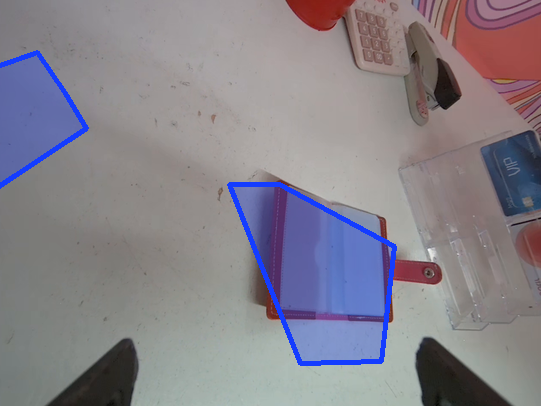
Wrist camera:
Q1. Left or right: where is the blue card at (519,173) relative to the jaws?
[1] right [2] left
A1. [1] right

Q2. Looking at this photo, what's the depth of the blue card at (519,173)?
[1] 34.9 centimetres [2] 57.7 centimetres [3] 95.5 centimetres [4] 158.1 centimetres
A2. [1] 34.9 centimetres

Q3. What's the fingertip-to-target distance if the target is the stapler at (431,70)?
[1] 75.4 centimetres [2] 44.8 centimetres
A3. [2] 44.8 centimetres

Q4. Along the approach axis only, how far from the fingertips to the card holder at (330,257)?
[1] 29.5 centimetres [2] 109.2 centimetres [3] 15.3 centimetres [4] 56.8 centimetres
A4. [3] 15.3 centimetres

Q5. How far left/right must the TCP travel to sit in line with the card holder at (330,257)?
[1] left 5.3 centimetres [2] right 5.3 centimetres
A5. [2] right 5.3 centimetres

